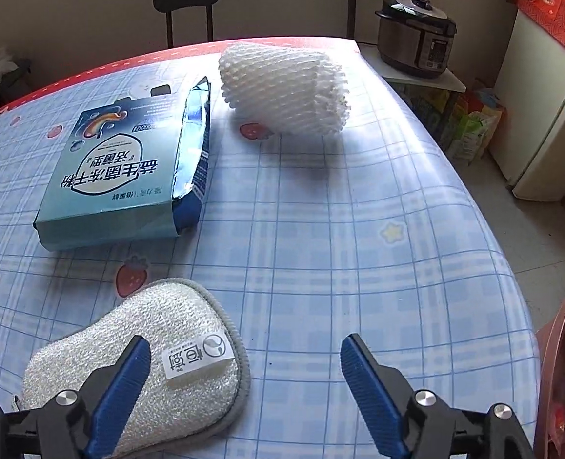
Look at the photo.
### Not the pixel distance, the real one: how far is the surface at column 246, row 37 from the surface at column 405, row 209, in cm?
The distance is about 121.0 cm.

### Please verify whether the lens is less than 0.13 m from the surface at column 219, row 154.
No.

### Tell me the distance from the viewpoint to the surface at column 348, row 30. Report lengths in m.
Roughly 1.076 m.

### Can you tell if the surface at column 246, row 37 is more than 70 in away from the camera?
No.

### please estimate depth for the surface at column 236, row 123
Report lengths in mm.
262 mm.

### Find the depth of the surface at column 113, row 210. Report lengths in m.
It's 0.168 m away.

